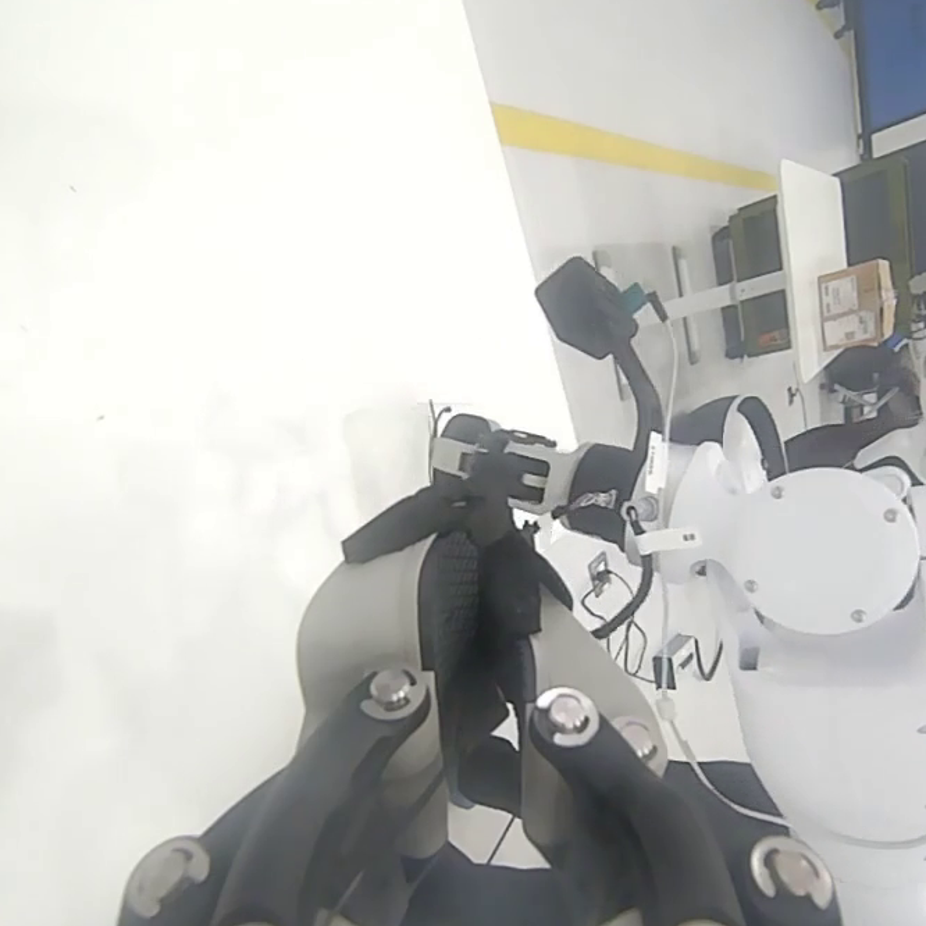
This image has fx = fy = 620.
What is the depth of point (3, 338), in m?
0.28
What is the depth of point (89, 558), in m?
0.30
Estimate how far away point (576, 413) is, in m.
2.00
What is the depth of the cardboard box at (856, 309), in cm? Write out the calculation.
Actual size ≈ 23.9 cm
Edge pixels: (846, 269), (865, 343)
Size in pixels = √((865 − 846)² + (343 − 269)²) = 76 px
Depth = focal length × actual size / size in pixels = 620 × 23.9 / 76 = 195.0 cm
